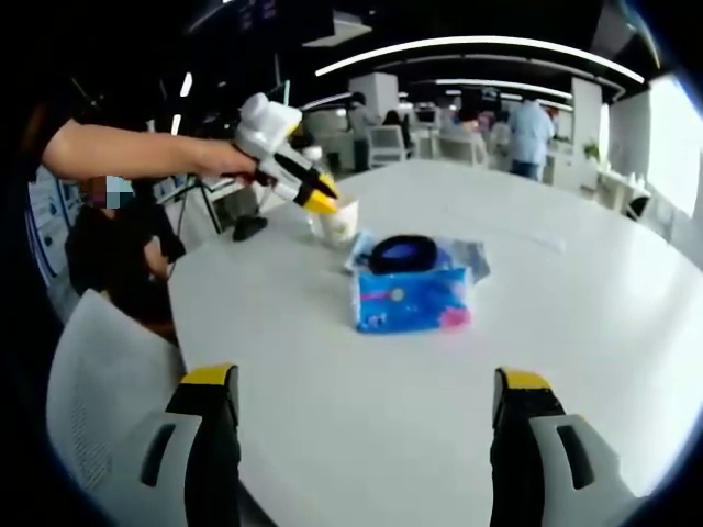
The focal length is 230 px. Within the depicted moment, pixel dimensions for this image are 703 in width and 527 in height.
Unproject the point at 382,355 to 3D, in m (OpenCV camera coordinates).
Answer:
(0.021, 0.093, 0.232)

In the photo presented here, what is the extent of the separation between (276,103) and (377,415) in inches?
14.01

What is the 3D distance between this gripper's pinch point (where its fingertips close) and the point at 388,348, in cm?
11.6

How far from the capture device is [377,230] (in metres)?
0.464

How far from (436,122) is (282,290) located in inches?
139.92

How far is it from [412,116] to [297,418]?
3955 mm

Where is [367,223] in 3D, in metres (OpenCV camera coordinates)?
(0.011, -0.093, 0.494)

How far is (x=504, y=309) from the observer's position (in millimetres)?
256

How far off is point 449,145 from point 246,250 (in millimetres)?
2350

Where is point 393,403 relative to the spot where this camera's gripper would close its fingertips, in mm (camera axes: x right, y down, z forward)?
(17, 70, 58)

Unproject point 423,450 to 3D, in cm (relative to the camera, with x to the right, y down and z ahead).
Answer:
(5.1, 15.3, 14.3)

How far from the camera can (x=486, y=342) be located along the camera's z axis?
0.731ft

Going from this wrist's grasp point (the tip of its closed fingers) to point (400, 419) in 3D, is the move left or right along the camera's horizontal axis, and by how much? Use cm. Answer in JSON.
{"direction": "right", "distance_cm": 2.2}

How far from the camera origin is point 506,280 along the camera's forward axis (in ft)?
0.974

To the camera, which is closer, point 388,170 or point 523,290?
point 523,290

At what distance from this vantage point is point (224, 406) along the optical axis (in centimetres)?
6.5

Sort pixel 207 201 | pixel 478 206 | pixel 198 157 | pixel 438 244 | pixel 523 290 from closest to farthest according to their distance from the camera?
pixel 198 157
pixel 523 290
pixel 438 244
pixel 478 206
pixel 207 201

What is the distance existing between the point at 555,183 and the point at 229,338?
3229mm

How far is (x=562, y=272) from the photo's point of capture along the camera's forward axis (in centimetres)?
28.7

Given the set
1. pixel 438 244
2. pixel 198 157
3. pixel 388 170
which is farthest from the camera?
pixel 388 170

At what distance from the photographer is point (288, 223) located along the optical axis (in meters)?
0.548

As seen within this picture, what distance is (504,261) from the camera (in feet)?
1.092

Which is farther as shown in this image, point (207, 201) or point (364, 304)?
point (207, 201)

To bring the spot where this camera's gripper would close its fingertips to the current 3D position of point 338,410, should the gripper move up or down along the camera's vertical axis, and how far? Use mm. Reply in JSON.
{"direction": "down", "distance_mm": 77}

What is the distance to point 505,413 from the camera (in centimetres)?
6.2

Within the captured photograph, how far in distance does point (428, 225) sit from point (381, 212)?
125 mm
